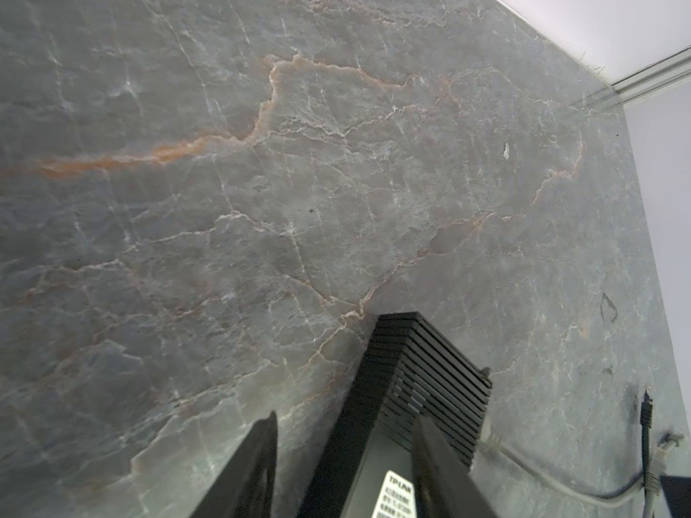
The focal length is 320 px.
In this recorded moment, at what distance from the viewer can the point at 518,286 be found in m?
0.257

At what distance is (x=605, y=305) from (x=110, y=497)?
439 millimetres

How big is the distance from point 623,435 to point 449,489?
0.393 metres

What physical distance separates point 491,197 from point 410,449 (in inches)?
7.39

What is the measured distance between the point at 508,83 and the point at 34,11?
326 millimetres

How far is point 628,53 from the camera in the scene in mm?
477

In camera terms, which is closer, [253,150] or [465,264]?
[253,150]

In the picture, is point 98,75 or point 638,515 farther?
point 638,515

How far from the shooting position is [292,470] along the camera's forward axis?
0.433ft

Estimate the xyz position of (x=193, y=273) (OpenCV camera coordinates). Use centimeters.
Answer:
(-5.9, 0.5, 12.1)

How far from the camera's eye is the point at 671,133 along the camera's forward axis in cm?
52.3

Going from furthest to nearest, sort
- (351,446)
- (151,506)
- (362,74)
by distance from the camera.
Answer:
(362,74) → (351,446) → (151,506)

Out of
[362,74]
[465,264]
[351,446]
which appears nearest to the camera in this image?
[351,446]

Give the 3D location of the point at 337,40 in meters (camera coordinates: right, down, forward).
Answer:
(-0.005, -0.116, 0.181)

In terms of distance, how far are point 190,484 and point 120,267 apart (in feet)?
0.248

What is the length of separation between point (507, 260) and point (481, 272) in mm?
37

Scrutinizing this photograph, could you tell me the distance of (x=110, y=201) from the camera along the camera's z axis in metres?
0.109

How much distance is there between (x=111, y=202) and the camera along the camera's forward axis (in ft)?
0.358

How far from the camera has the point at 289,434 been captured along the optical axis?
0.439 feet

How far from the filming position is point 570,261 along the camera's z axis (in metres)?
0.319

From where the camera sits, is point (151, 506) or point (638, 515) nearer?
point (151, 506)

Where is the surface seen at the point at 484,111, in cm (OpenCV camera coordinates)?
(11.4, -11.3, 26.3)

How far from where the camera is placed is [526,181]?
0.945ft
